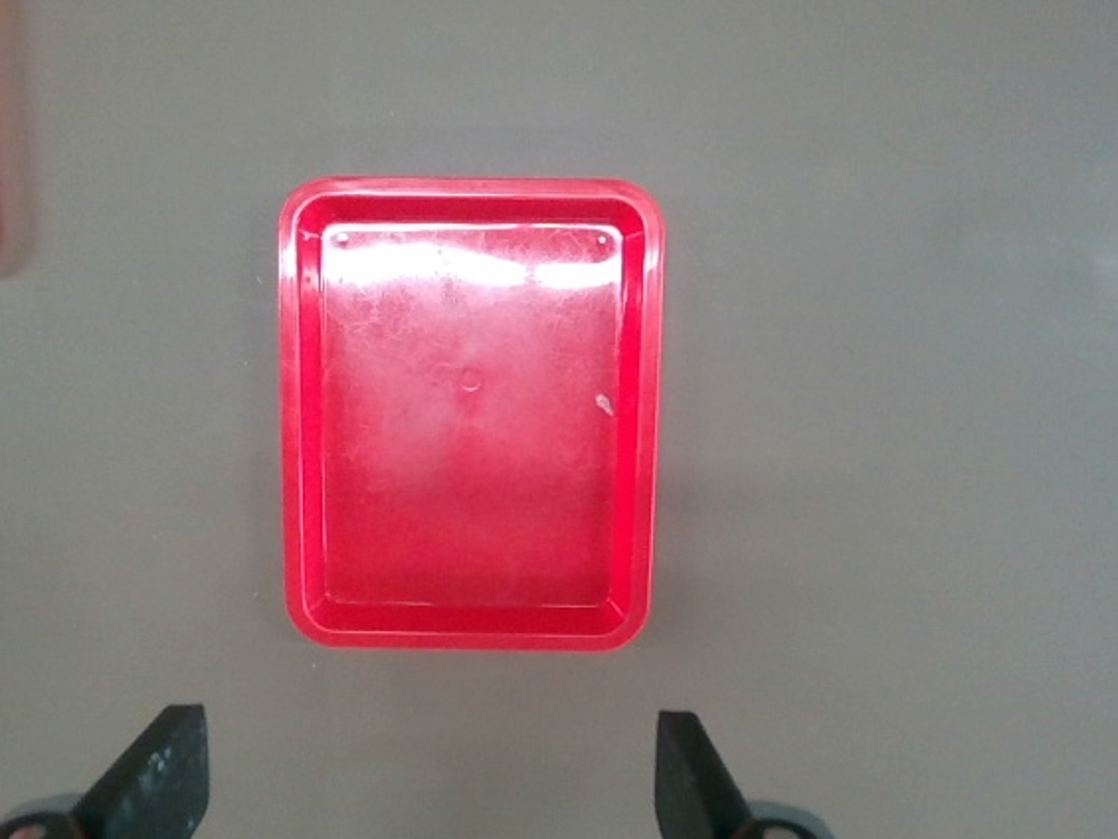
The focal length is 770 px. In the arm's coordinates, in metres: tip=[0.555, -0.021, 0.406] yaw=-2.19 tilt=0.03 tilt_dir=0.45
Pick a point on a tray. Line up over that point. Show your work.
Tray: at (467, 410)
Spot straight below the gripper: (483, 471)
Gap right in the image ≈ -0.010 m
Gap up in the image ≈ 0.045 m
Image right, in the arm's axes = (cos(yaw), sin(yaw)) = (cos(-2.19), sin(-2.19)) = (-0.580, -0.814)
Image up, in the arm's axes = (-sin(yaw), cos(yaw)) = (0.814, -0.580)
Move = gap right · image right + gap up · image up = -0.010 · (-0.580, -0.814) + 0.045 · (0.814, -0.580) = (0.042, -0.018) m
Goal = tip + move = (0.555, -0.021) + (0.042, -0.018) = (0.597, -0.039) m
Distance to move = √(0.042² + (-0.018)²) = 0.046 m
Lined up before the move (within 0.02 m)? 0.046 ≥ 0.02, so no
